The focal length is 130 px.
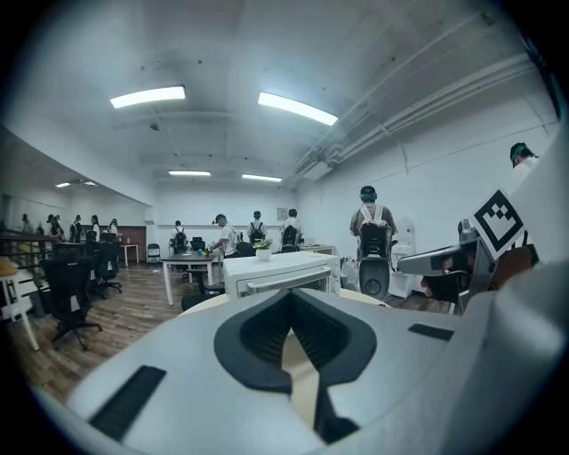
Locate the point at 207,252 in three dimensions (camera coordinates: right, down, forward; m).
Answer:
(-1.424, 0.492, 2.198)

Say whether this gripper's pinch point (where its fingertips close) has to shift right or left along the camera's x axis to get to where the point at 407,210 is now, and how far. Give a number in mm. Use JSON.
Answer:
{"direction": "right", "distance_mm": 2107}

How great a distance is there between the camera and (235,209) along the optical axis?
455.4 centimetres

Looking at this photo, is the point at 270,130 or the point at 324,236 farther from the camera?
the point at 324,236

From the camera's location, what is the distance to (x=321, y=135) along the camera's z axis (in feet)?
8.82

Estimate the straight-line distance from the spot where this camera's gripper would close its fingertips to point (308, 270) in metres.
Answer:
0.34

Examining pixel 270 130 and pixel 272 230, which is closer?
pixel 270 130

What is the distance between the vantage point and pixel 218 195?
431.7 centimetres

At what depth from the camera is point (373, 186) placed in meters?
2.52

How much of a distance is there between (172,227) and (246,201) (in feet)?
8.96

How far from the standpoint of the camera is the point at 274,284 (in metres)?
0.34

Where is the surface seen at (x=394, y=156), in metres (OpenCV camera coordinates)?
(2.075, -1.331, 2.021)

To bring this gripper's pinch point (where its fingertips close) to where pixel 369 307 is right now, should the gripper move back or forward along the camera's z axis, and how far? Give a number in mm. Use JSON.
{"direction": "back", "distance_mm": 43}

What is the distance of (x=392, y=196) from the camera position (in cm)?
214.9

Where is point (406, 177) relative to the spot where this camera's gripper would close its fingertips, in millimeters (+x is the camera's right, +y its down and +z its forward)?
(2132, -918, 1744)

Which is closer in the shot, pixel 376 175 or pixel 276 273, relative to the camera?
pixel 276 273

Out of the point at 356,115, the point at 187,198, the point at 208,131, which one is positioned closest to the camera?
the point at 356,115

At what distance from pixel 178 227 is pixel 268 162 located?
134.76 inches

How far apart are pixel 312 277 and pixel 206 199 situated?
4804 mm

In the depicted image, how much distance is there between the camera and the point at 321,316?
72mm

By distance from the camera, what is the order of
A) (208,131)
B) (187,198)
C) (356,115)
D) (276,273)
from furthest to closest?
(187,198) → (208,131) → (356,115) → (276,273)

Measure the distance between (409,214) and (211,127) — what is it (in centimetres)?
421.0

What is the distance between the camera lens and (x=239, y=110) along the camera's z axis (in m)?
1.99

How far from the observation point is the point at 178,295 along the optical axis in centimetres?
186.1

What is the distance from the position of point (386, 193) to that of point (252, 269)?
9.518 feet

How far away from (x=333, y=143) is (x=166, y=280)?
4.12m

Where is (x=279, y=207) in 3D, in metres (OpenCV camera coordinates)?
(-0.279, -0.715, 5.251)
